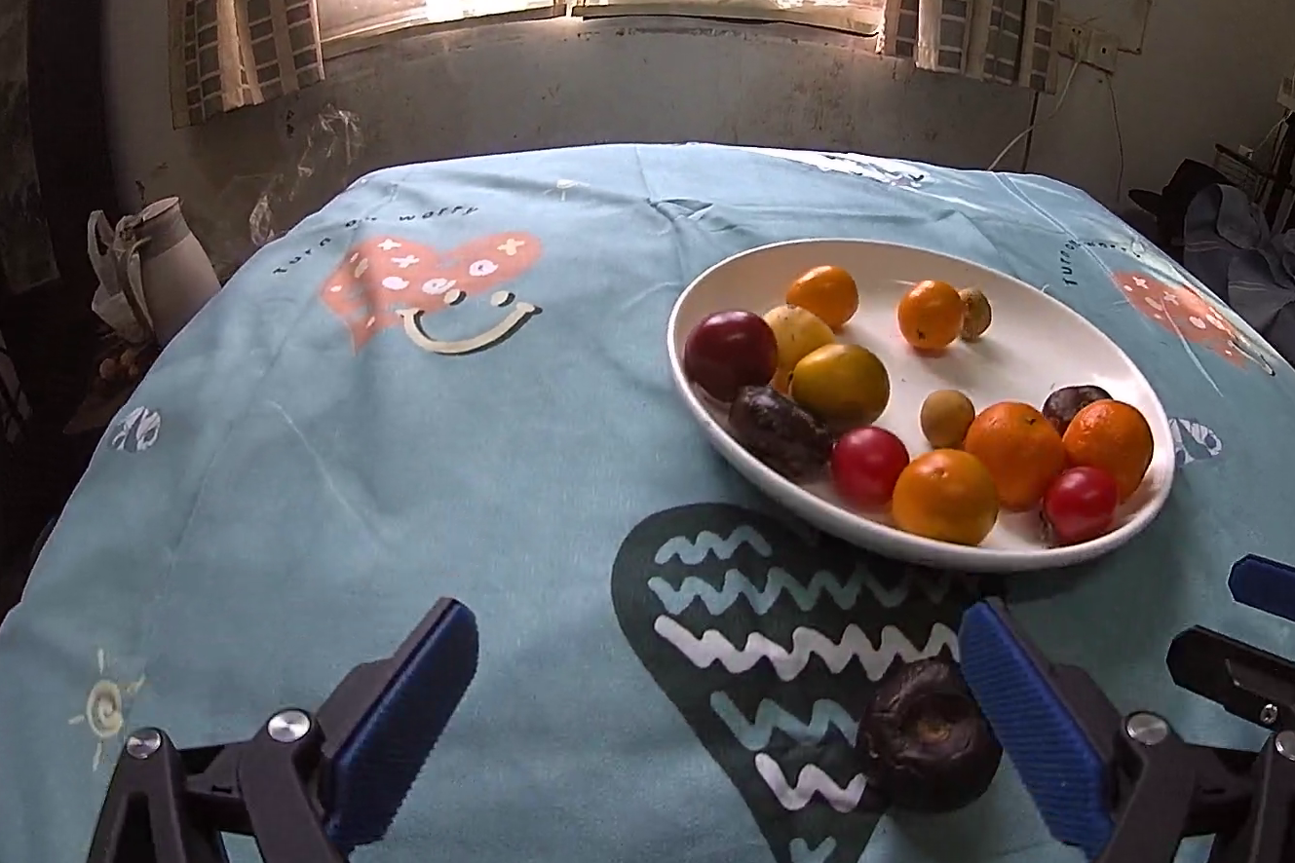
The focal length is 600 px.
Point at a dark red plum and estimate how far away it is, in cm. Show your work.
Pixel: (729, 347)
Endpoints: (687, 376), (772, 333)
Apparent span = √((772 − 687)² + (376 − 333)²) = 95 px
Real span ≈ 3.9 cm
Depth = focal length × real span ÷ apparent span = 600 × 3.9 ÷ 95 = 24.6 cm
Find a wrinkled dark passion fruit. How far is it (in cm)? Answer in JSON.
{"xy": [929, 749], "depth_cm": 14.2}
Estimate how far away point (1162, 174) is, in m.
1.03
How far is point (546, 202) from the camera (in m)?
0.42
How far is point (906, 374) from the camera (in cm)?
29.5
